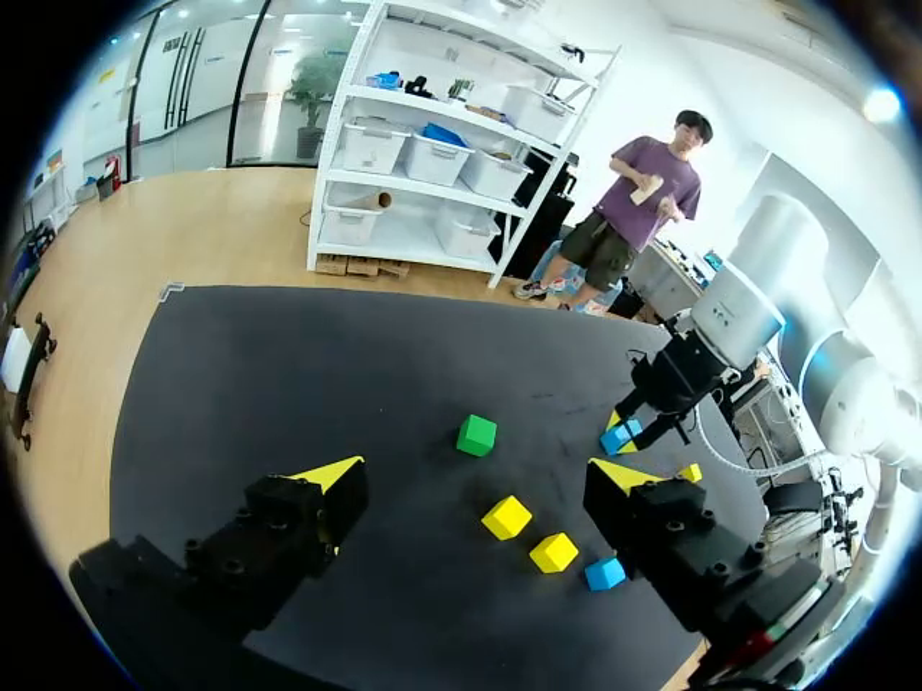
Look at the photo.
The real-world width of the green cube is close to 3.9 cm.
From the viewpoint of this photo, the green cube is 29.4 cm away.
